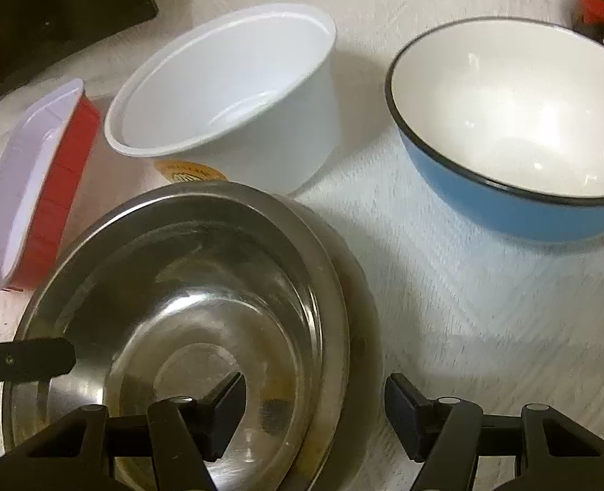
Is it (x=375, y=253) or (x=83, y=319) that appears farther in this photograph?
(x=375, y=253)

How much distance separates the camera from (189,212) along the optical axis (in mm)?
157

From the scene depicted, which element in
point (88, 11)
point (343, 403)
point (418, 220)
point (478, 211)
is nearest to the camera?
point (343, 403)

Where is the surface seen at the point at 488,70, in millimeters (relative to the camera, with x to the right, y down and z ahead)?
(102, -99, 194)

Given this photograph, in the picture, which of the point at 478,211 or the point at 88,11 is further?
the point at 88,11

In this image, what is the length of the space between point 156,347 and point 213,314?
0.104 feet

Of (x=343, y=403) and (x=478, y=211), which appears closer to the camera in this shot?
(x=343, y=403)

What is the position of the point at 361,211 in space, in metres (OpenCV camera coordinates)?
(0.033, -0.019, 0.228)

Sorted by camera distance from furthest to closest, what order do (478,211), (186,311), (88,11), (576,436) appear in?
1. (88,11)
2. (186,311)
3. (478,211)
4. (576,436)

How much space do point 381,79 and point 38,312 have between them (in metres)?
0.268

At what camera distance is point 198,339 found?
16.9 cm

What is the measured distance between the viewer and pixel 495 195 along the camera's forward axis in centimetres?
12.8

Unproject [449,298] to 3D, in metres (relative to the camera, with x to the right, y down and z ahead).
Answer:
(0.072, 0.025, 0.186)

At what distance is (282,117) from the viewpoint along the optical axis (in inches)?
7.35

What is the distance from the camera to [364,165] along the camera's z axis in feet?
0.805

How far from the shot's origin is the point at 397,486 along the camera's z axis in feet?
0.483

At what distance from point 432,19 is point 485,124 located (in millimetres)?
133

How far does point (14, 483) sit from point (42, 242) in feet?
0.741

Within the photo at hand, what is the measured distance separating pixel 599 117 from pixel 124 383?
10.57 inches

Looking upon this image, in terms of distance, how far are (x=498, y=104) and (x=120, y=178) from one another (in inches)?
10.97

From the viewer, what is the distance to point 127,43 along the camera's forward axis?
349 millimetres

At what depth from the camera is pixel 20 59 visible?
1.143ft

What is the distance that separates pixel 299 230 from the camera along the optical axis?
0.134 m
